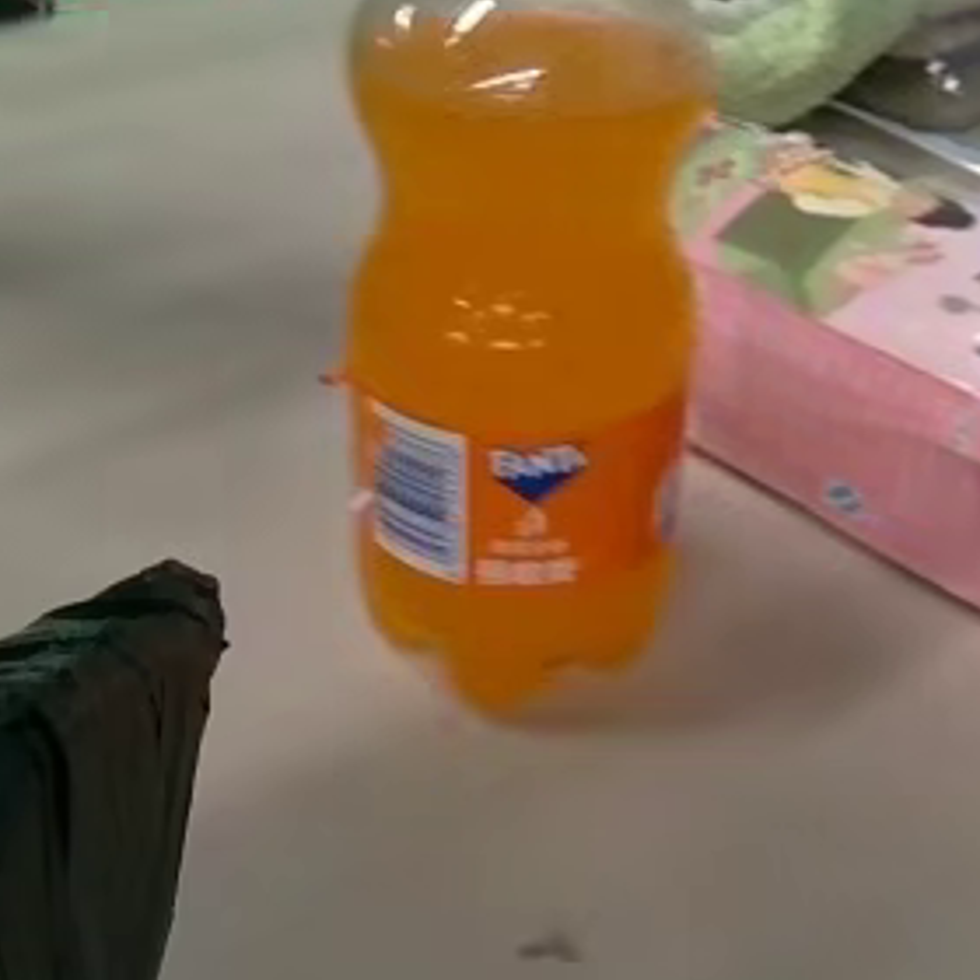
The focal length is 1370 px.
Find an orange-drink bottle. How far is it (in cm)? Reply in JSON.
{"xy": [530, 61], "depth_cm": 20.7}
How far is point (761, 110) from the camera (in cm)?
44.6
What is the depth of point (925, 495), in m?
0.282
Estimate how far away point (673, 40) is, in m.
0.215
